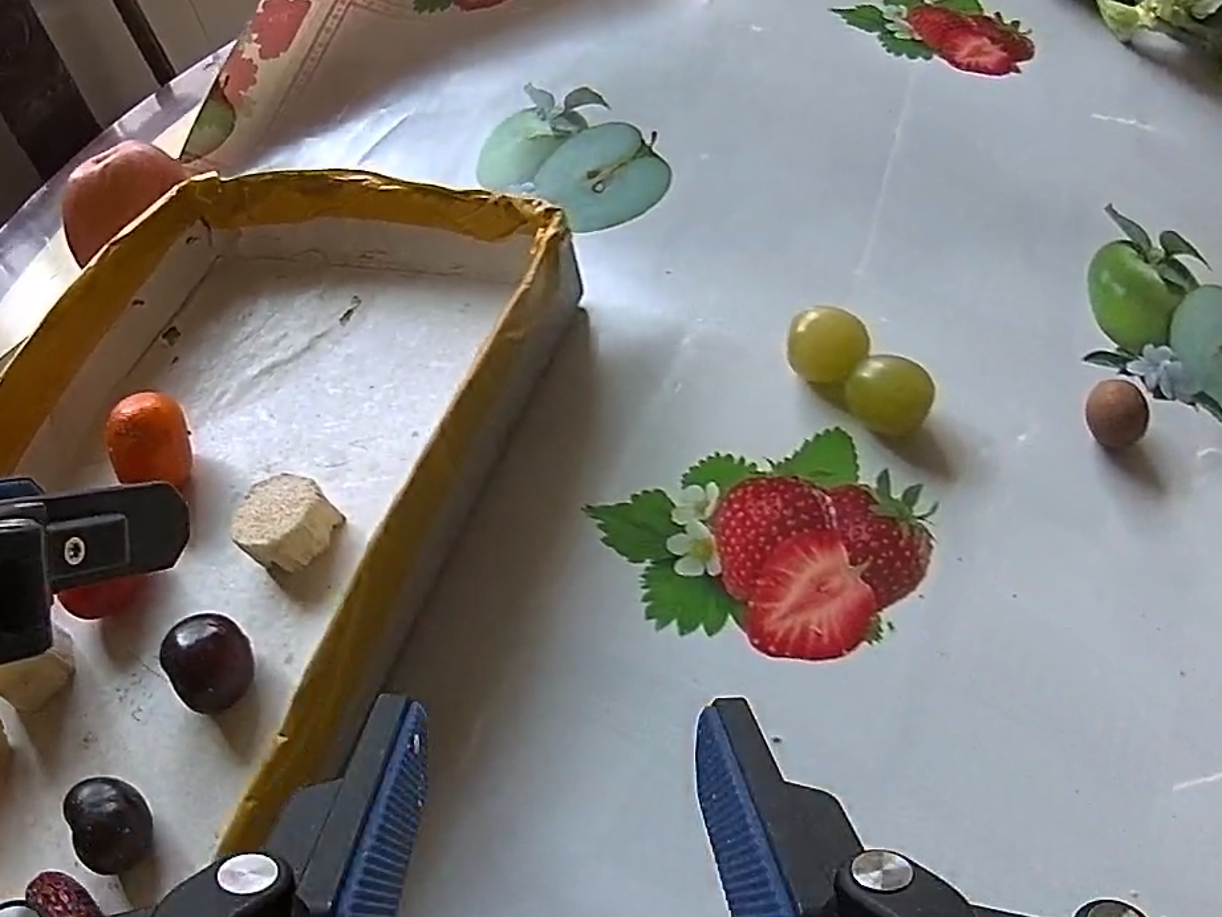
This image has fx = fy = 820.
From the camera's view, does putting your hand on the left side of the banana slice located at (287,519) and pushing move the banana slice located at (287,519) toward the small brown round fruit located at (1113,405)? yes
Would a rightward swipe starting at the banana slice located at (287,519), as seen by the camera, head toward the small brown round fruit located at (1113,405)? yes
